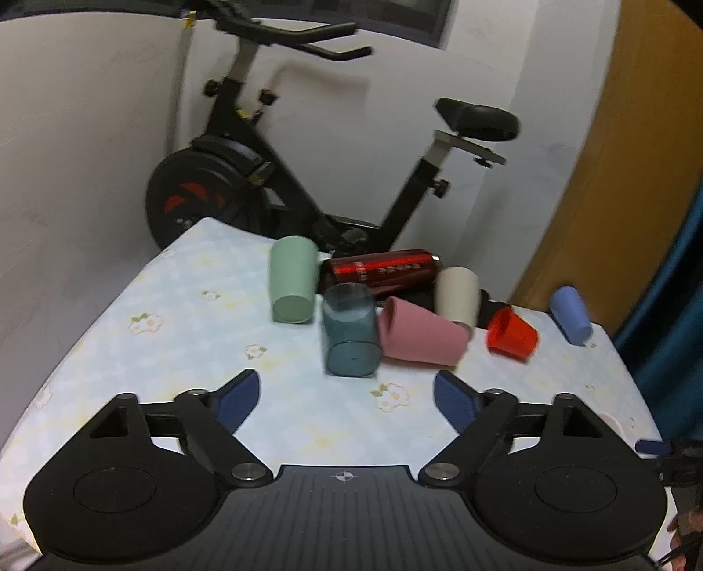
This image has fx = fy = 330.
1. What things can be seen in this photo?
Cups, a red bottle, table, exercise bike, gripper, blue curtain
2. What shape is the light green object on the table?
It is roughly cylindrical, like a slightly tapered cup.
3. Along the viewing direction, how far away is the exercise bike located at (264, 167)? Reply in plain English.
Depth: 813 millimeters.
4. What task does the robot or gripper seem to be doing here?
It seems to be getting ready to pick up or arrange the cups on the table.
5. the surface at (305, 116) or the red metallic bottle located at (380, 269) nearer to camera
Reply in plain English.
Closer: the red metallic bottle located at (380, 269)
